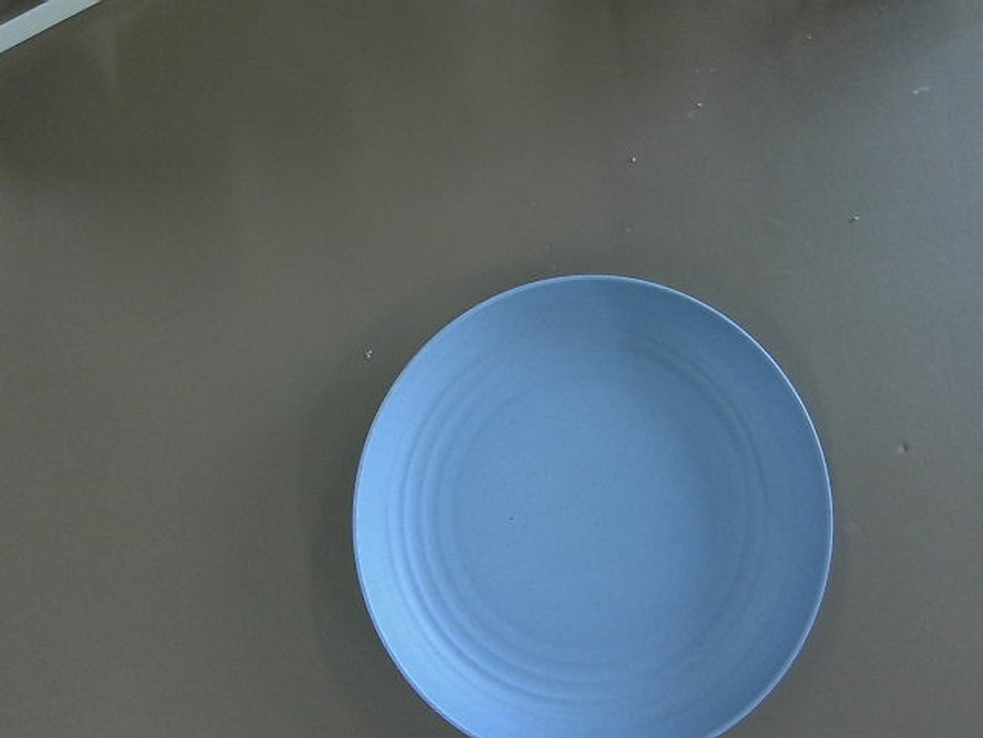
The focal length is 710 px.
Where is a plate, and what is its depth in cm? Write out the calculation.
Location: (590, 506)
Opposite edges: (354, 506), (833, 506)
Apparent size = 833 - 354 = 479 px
True size ≈ 22.9 cm
Distance = focal length * true size / apparent size = 710 * 22.9 / 479 = 33.9 cm
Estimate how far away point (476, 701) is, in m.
0.32
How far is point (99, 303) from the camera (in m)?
0.34
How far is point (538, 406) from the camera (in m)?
0.35
